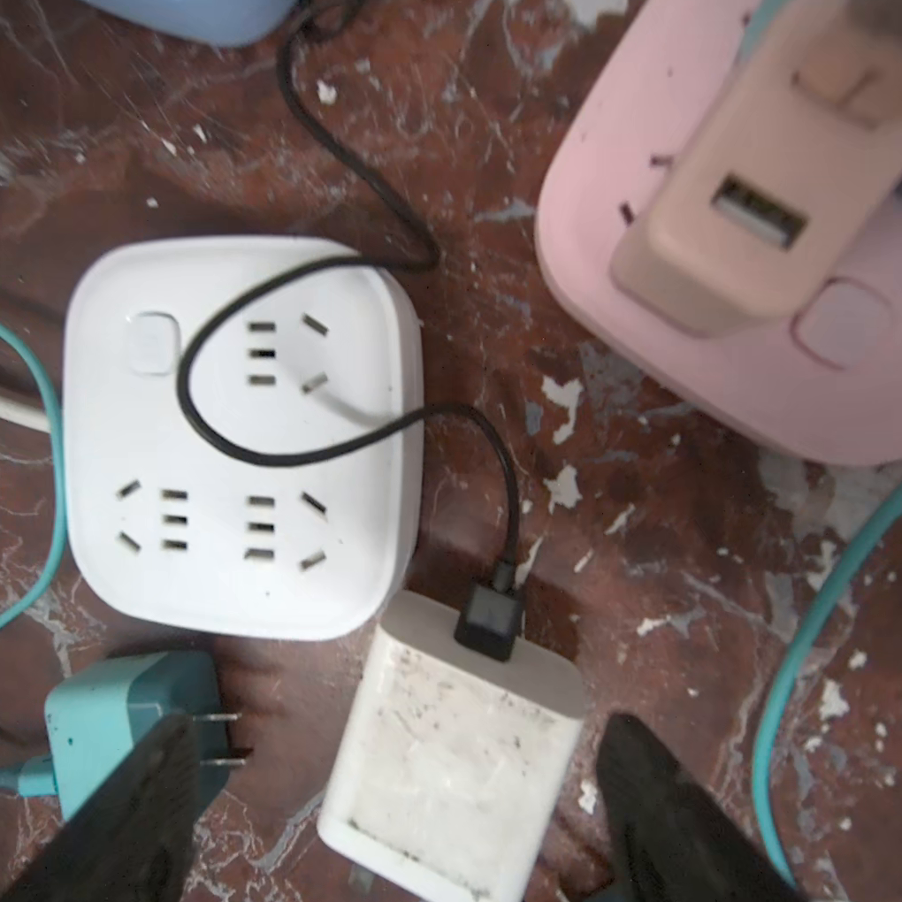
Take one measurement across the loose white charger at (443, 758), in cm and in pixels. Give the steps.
Real span ~ 5.3 cm
Endpoints: (346, 724), (557, 799)
Apparent span = sqrt((557 - 346)**2 + (799 - 724)**2) = 224 px
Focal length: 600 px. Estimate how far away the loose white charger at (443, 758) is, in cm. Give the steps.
Distance from the camera = focal length * real span / apparent span = 600 * 5.3 / 224 = 14.2 cm
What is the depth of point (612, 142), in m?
0.132
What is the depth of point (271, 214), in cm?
18.4
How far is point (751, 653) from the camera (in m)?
0.157
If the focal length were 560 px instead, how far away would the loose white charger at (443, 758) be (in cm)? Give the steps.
Distance from the camera = focal length * real span / apparent span = 560 * 5.3 / 224 = 13.2 cm
